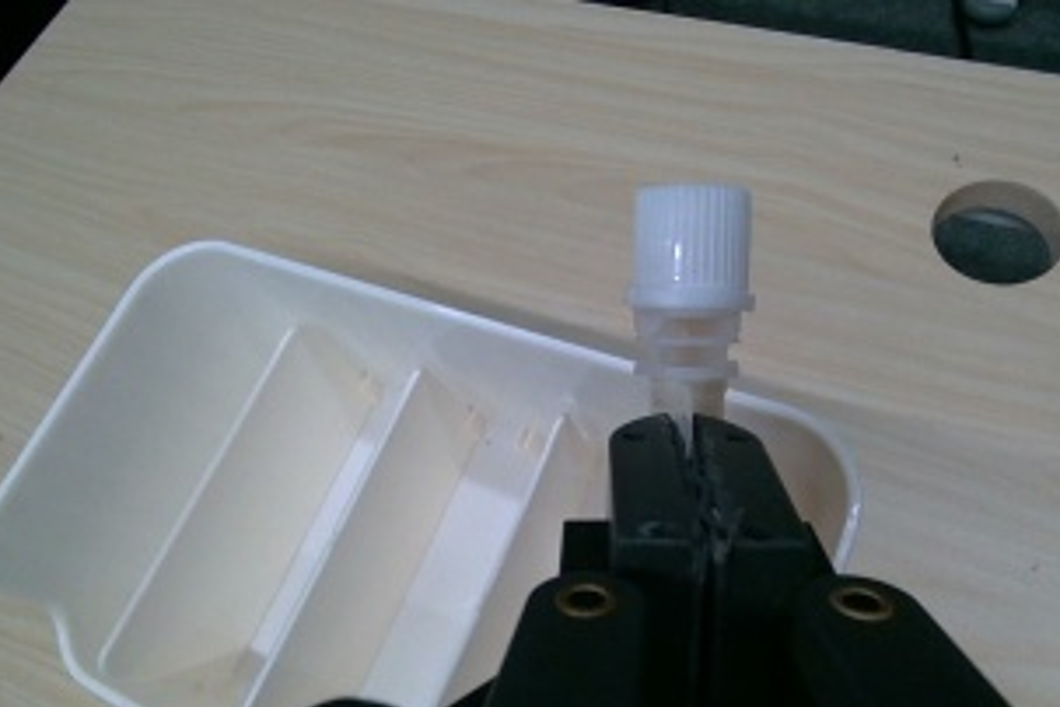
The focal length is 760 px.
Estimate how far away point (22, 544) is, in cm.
23.1
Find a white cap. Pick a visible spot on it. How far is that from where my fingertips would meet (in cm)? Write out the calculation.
Where the fingertips would meet: at (660, 464), depth: about 11.2 cm
White cap: at (690, 236), depth: about 10.9 cm
Ahead = object depth - fingertip depth = 10.9 - 11.2 = -0.3 cm
Right of the fingertips: about 0.4 cm
Down from the fingertips: about -3.3 cm
Total distance = sqrt(ahead^2 + right^2 + down^2) = sqrt((-0.3)^2 + 0.4^2 + (-3.3)^2) = 3.3 cm
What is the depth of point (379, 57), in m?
0.398
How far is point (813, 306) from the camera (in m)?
0.300
